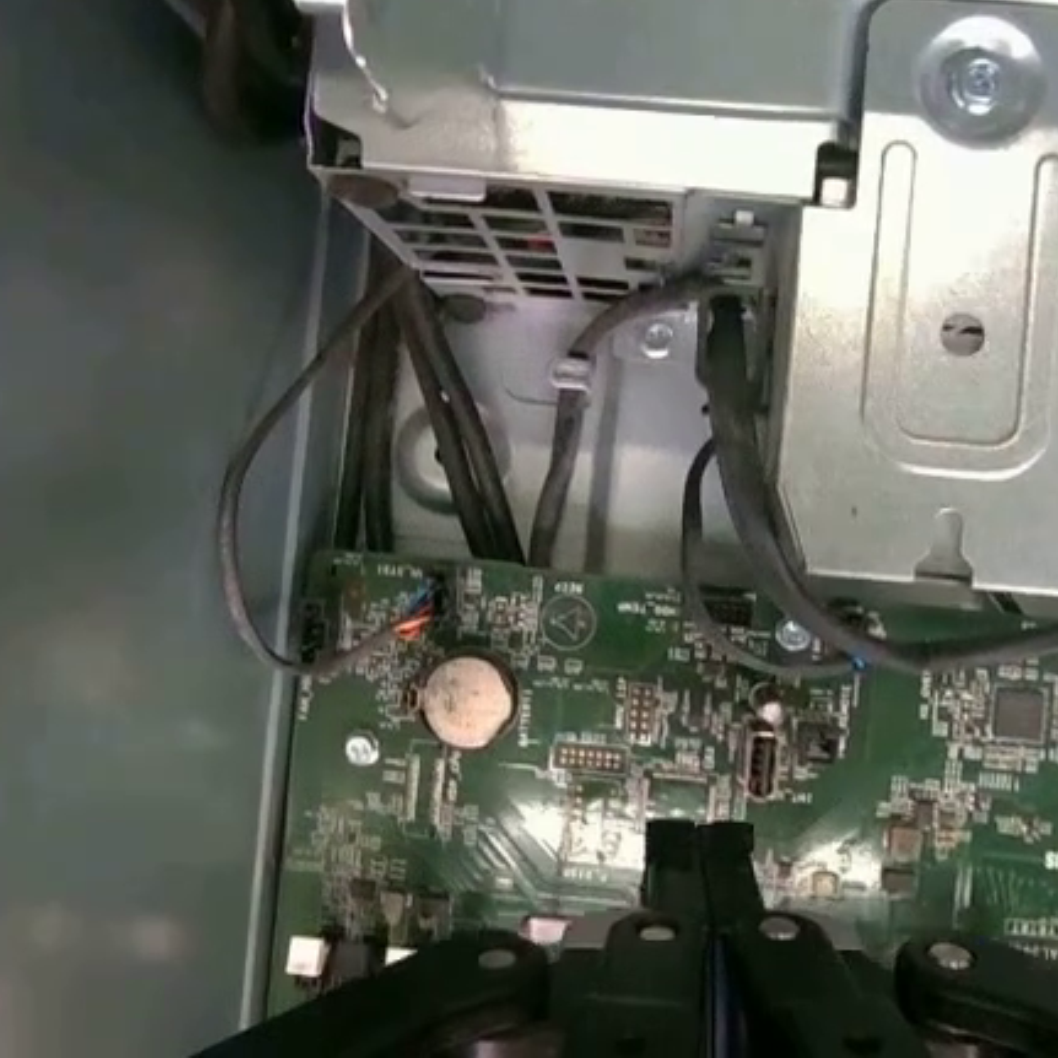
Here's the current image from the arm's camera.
* **the coin battery near x=470, y=691 real width:** 2.1cm
* **the silver drive cage near x=956, y=246 depth value:** 13.8cm
* **viewer distance to the coin battery near x=470, y=691:** 21.3cm
* **3D dist the silver drive cage near x=956, y=246 to the coin battery near x=470, y=691:** 13.6cm
